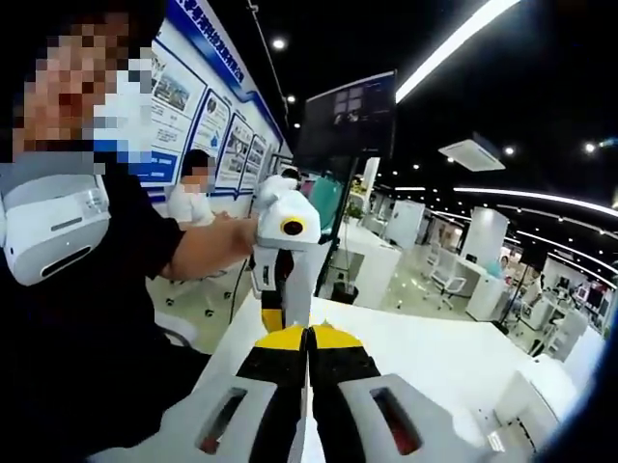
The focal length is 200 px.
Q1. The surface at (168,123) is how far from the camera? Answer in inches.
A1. ~46.1 in

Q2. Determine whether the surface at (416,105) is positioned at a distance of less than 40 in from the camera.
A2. no

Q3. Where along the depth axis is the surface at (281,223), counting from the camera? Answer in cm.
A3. ~22.6 cm

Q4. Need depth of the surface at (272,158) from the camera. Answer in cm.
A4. ~501.1 cm

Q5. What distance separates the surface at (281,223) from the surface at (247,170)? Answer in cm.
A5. ~368.7 cm

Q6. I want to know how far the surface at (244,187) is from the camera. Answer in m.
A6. ~3.667 m

